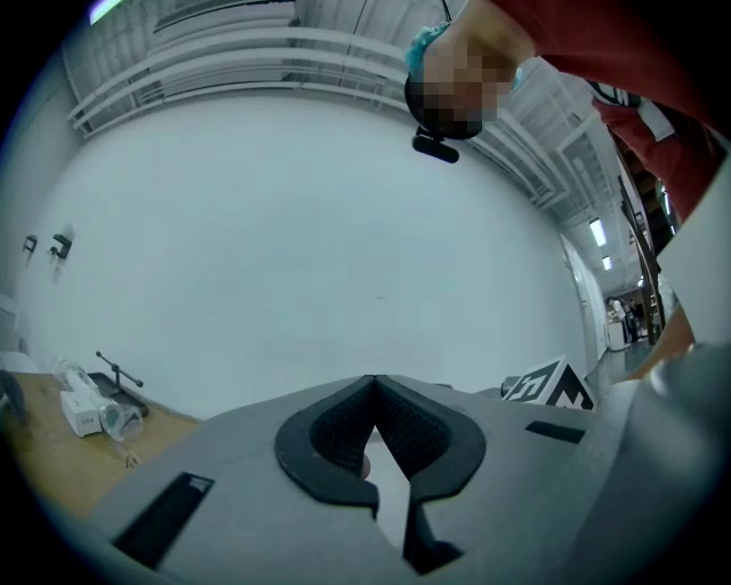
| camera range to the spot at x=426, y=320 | 558 mm |
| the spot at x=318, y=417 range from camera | 60 mm |
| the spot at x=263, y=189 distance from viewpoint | 522 mm |
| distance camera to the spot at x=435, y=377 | 507 mm |
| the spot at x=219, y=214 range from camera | 445 mm |
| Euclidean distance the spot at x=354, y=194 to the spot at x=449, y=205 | 521 mm |
